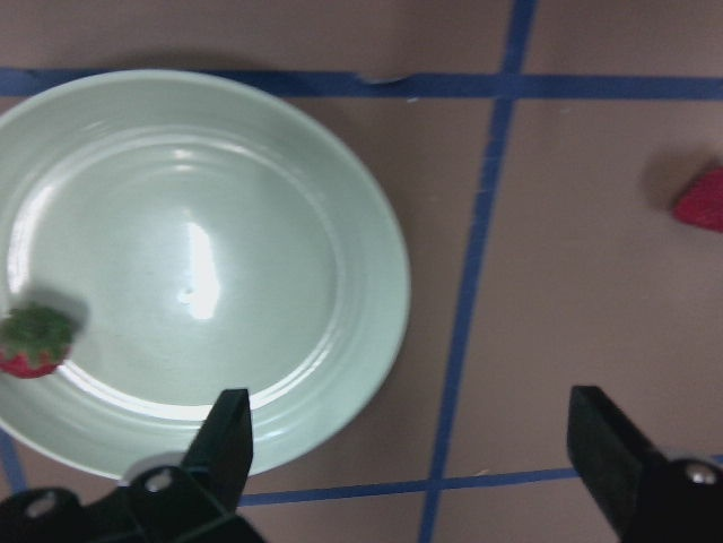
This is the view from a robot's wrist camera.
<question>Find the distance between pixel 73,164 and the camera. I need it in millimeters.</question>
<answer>approximately 188 mm</answer>
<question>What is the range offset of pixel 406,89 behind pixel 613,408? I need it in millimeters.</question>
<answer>approximately 73 mm</answer>
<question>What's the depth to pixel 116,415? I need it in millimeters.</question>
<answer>approximately 240 mm</answer>
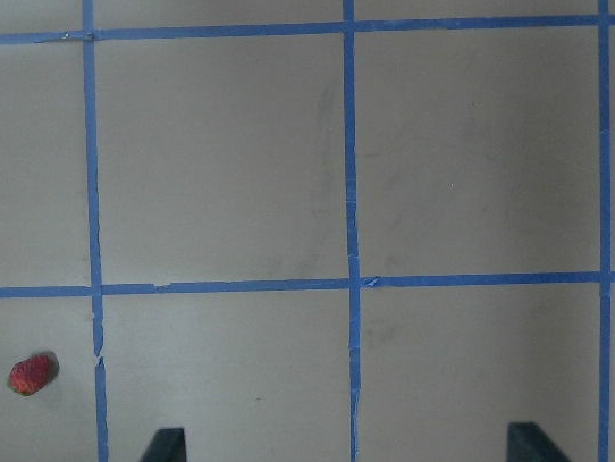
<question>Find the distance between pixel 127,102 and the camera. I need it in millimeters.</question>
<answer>approximately 491 mm</answer>
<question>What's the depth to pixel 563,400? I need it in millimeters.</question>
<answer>approximately 497 mm</answer>
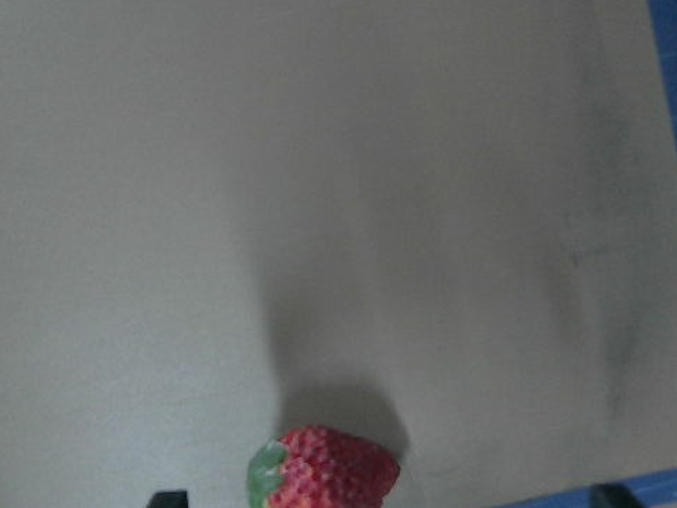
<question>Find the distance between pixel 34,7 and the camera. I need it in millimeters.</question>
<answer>approximately 176 mm</answer>
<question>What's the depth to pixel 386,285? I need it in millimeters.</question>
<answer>approximately 180 mm</answer>
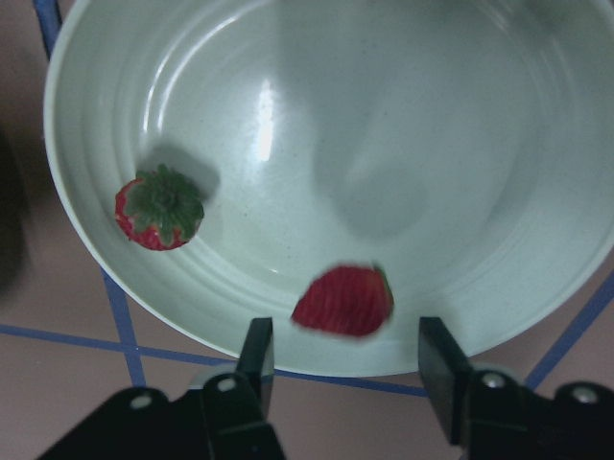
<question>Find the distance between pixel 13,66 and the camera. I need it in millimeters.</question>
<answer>approximately 160 mm</answer>
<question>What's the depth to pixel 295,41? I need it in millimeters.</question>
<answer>approximately 139 mm</answer>
